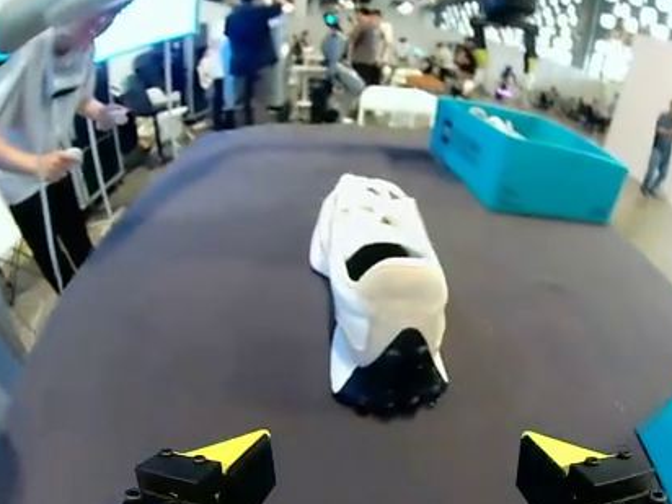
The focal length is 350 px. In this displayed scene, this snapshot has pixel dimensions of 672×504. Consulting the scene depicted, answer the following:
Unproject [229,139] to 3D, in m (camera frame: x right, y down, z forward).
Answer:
(-0.307, -0.322, 0.906)

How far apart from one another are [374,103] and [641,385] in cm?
193.1

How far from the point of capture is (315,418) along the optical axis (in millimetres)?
236

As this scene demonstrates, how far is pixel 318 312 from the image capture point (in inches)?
13.16

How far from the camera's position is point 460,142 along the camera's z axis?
0.64 meters

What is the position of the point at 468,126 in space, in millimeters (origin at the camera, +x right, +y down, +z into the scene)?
(240, -250, 593)

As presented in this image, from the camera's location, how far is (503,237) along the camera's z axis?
468mm

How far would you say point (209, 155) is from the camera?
783 mm

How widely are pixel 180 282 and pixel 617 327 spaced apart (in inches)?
20.94

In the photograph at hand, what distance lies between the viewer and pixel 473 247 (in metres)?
0.44

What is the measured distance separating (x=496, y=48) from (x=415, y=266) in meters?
6.70

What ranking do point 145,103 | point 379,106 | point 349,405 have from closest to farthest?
point 349,405
point 379,106
point 145,103

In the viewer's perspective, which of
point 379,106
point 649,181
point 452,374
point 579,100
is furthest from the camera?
point 579,100

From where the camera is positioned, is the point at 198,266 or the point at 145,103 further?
the point at 145,103

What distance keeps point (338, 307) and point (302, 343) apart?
80mm

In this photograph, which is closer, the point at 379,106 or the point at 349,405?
the point at 349,405

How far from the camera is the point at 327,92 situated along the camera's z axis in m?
3.76

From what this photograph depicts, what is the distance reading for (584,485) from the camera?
4.8cm

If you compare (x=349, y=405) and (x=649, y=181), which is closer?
(x=349, y=405)

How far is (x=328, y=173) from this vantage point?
2.125 feet

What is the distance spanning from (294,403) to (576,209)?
59.8 cm

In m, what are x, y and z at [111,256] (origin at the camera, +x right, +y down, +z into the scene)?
(-0.336, -0.009, 0.434)

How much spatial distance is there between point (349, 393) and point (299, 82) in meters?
4.73
